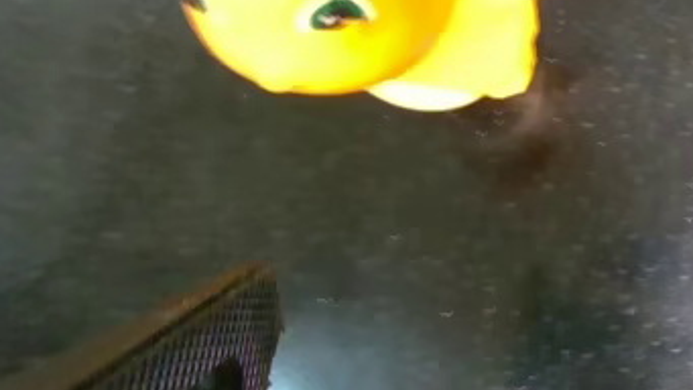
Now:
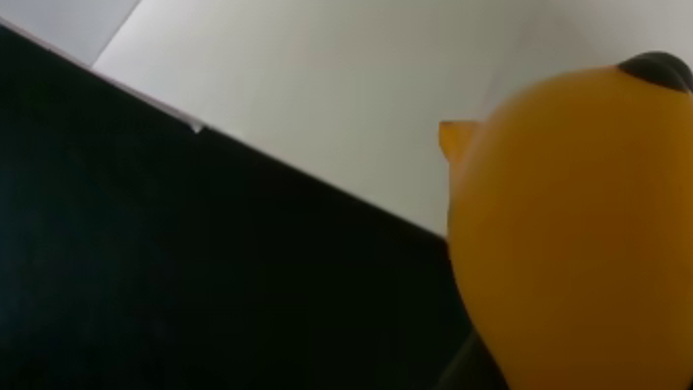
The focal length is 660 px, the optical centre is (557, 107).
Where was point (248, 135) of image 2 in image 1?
out of view
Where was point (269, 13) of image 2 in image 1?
out of view
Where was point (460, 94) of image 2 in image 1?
out of view
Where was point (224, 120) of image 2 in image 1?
out of view
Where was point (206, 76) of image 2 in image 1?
out of view
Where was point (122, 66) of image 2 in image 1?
out of view
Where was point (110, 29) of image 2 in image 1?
out of view
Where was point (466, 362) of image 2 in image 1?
on the gripper
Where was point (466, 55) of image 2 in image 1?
out of view
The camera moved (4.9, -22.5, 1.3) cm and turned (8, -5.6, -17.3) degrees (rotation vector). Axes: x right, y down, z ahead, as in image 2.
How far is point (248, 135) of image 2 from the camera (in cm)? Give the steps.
Same point in image 1: out of view, so can't triangulate
Depth by eye ≈ 25.9 cm
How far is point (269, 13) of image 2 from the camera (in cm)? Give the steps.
Same point in image 1: out of view, so can't triangulate
Depth by eye ≈ 28.2 cm
